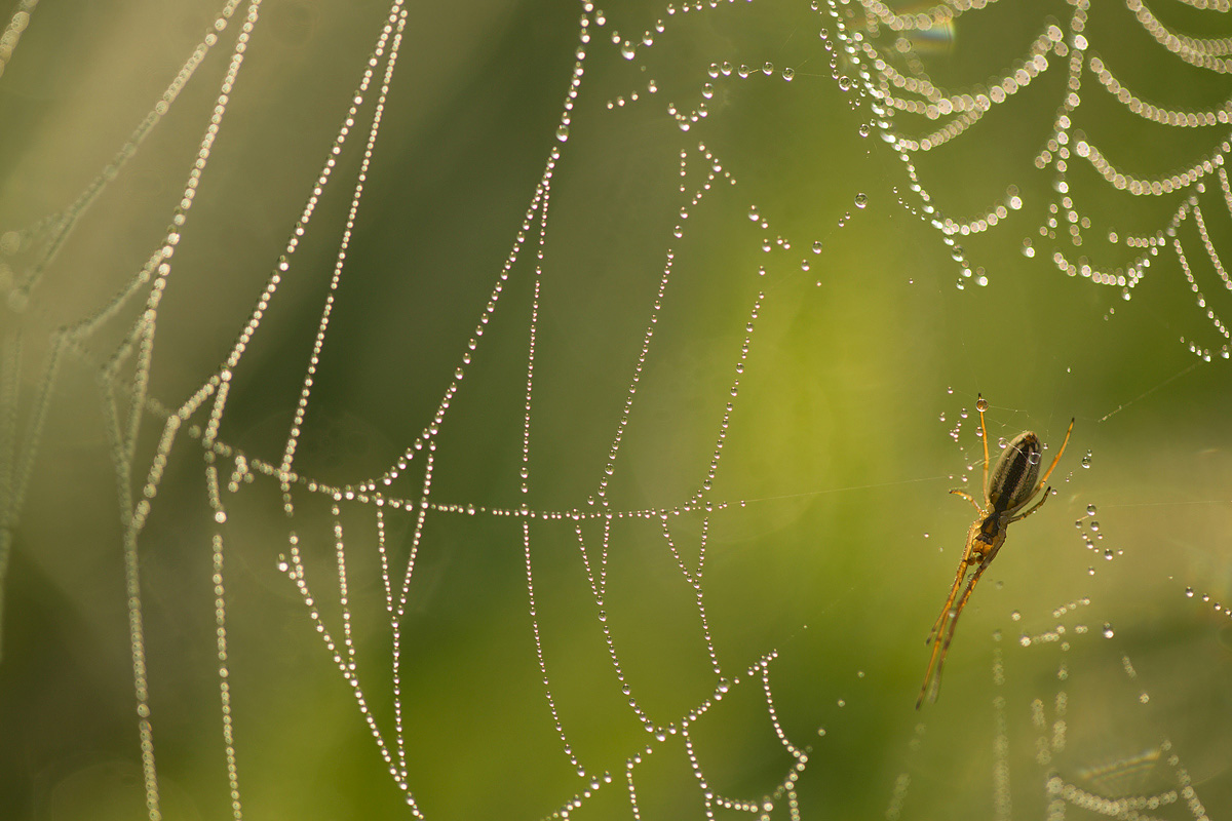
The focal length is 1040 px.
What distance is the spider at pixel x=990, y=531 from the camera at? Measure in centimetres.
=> 4.9
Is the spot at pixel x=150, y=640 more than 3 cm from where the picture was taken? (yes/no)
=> yes
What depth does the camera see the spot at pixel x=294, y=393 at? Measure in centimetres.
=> 5.5
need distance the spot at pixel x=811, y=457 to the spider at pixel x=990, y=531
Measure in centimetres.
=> 1.5
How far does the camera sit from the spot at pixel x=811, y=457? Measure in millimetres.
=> 63
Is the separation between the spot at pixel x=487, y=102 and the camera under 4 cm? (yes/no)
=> no
